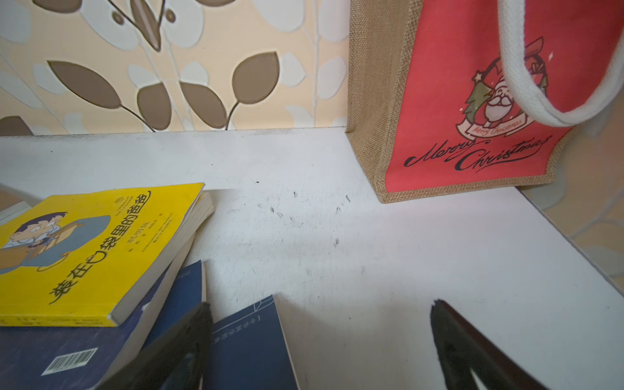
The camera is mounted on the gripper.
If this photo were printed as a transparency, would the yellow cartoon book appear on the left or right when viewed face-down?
right

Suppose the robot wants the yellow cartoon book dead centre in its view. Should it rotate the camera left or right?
left

